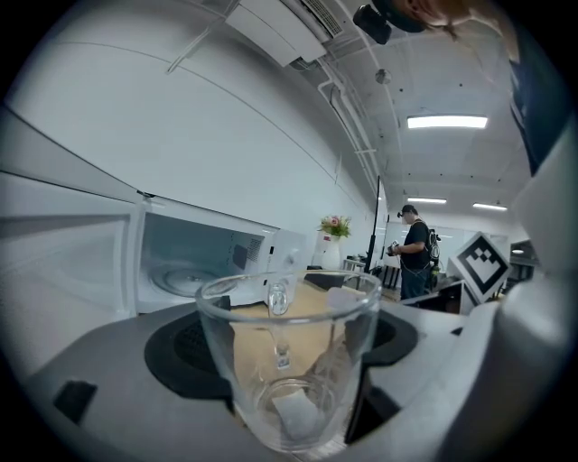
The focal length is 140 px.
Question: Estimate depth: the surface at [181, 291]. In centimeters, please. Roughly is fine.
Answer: Somewhere near 27 centimeters.

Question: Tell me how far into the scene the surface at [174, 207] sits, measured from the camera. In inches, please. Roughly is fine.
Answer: I'd say 8 inches.

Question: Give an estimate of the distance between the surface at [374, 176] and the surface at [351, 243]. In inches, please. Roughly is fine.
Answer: About 68 inches, straight-line.

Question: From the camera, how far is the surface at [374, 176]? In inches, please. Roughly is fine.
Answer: Somewhere near 111 inches.

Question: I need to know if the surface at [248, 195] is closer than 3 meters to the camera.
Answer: yes

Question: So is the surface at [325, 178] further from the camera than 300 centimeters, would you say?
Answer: no

